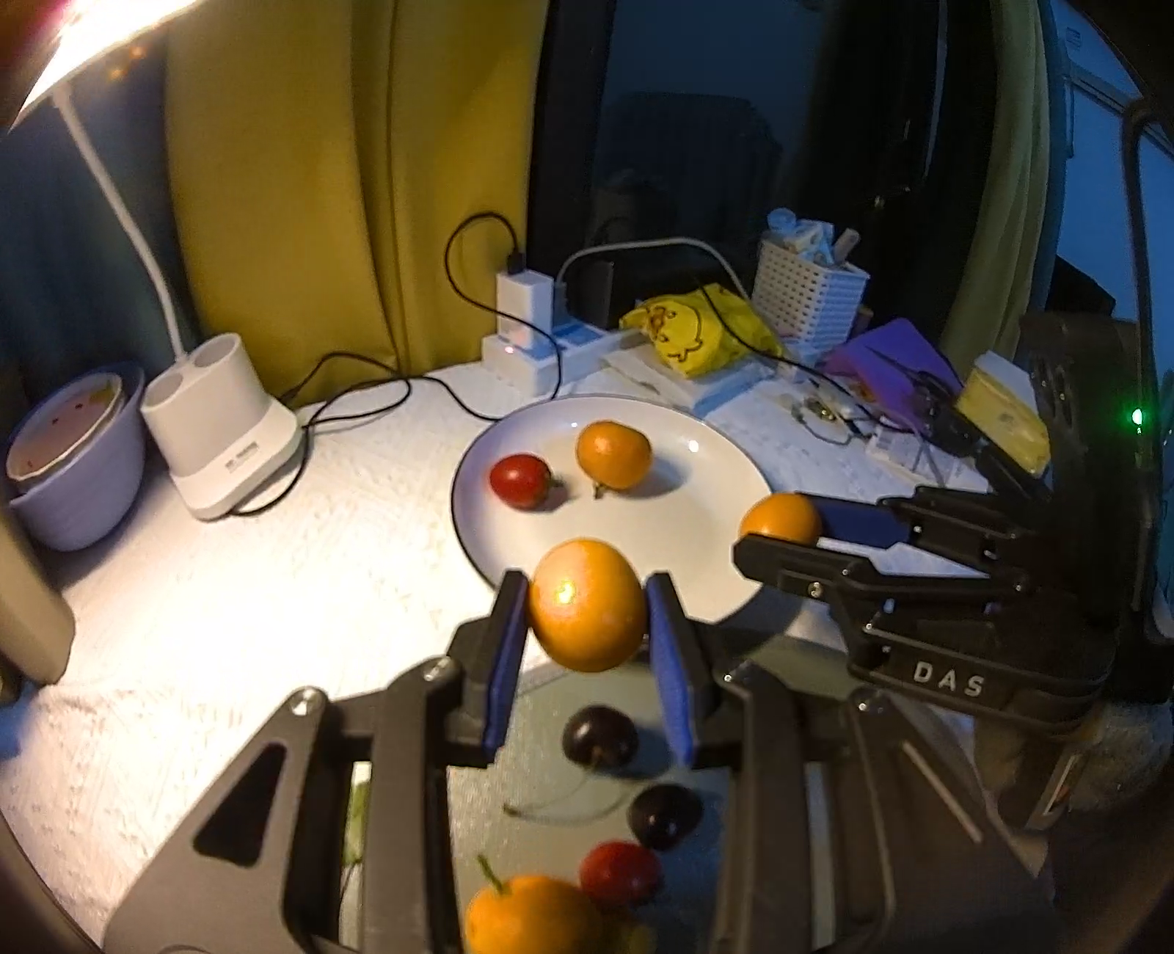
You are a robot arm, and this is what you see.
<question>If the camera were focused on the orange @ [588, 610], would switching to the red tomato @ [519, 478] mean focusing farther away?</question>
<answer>Yes</answer>
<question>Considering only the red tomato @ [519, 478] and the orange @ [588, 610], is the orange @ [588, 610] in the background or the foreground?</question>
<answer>The foreground</answer>
